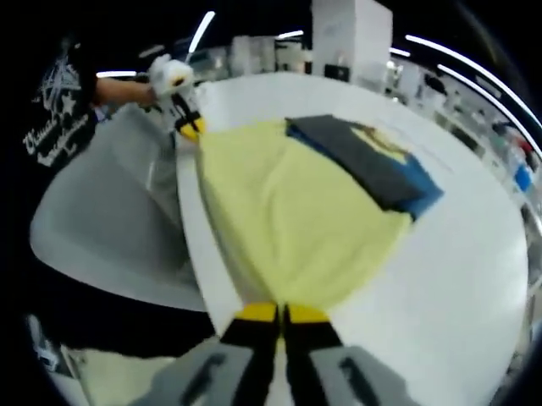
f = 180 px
Give me the depth of the point at (x=351, y=344).
Answer:
about 109 mm
quick check: the point at (x=344, y=132) or the point at (x=383, y=179) closer to cam?
Answer:
the point at (x=383, y=179)
The point at (x=240, y=147) vs the point at (x=373, y=224): is the first one farther from the camera? (yes/no)
Answer:
yes
how far away is the point at (x=202, y=154) from the camera in this shot
Answer:
about 258 mm
